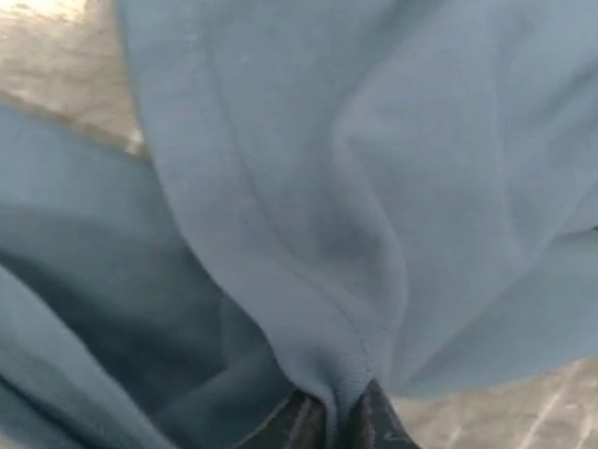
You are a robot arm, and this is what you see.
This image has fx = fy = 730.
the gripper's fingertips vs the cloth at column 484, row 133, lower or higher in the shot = lower
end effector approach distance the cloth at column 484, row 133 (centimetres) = 11.0
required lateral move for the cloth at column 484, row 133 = right
